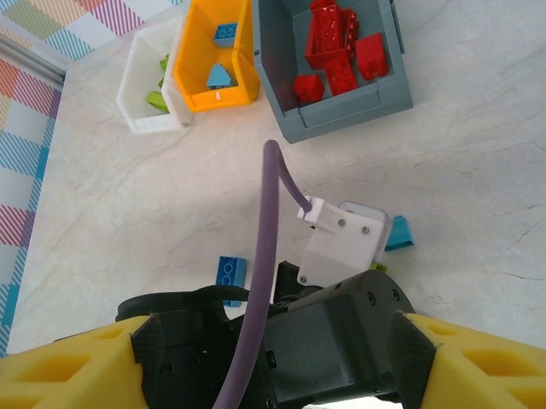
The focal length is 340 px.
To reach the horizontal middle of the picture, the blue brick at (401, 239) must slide left.
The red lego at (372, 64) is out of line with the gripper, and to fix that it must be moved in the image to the left.
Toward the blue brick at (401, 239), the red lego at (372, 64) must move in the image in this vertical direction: down.
